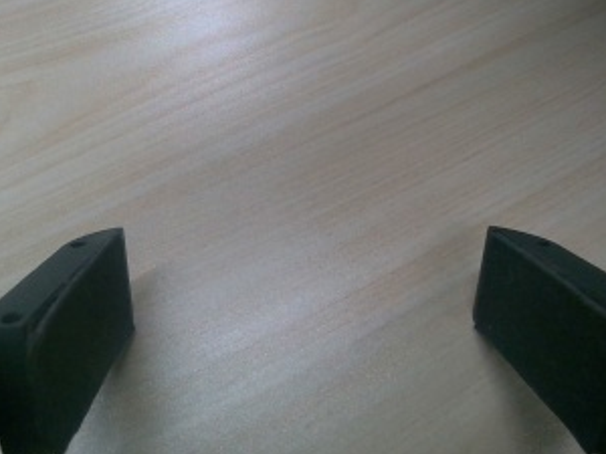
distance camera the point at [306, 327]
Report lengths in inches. Close to 4.3 inches.
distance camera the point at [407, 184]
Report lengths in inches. Close to 5.1 inches.
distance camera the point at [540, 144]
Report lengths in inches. Close to 5.6 inches.
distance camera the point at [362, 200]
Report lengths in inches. Close to 5.0 inches.
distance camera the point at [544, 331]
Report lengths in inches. Close to 3.1 inches.
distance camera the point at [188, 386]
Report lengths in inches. Close to 3.9 inches.
